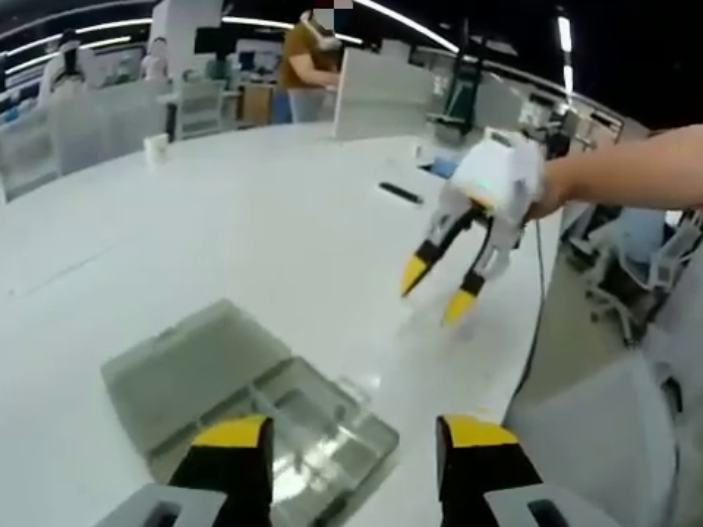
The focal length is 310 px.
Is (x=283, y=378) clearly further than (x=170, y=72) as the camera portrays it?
No

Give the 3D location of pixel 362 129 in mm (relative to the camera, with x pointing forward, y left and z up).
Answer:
(1188, -45, 547)

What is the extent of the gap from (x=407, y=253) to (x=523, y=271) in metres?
0.25

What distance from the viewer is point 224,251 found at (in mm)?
438

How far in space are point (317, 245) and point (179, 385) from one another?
0.31m

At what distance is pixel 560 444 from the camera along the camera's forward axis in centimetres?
20.1

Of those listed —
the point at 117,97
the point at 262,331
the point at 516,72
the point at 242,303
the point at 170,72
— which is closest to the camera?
the point at 262,331

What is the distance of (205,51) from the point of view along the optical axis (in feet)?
9.26

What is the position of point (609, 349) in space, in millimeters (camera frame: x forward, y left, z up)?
(1542, -1804, -553)

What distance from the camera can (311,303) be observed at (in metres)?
0.38

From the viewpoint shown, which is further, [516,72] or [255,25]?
[516,72]

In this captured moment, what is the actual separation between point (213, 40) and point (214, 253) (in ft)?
12.84

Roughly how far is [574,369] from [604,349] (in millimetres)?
478

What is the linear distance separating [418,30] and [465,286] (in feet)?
17.82

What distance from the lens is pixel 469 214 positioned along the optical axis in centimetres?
30.6

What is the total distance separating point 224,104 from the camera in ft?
8.62

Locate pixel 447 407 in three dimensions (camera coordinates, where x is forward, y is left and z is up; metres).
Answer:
(0.283, -0.099, -0.146)

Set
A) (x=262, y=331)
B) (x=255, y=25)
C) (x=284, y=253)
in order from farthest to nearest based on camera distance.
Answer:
(x=255, y=25) → (x=284, y=253) → (x=262, y=331)

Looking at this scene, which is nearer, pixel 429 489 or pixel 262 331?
pixel 429 489

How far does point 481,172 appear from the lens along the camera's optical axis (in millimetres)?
238

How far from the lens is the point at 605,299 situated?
1.91 m

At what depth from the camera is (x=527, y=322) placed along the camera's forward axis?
1.364ft

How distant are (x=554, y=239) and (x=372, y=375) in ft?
2.37
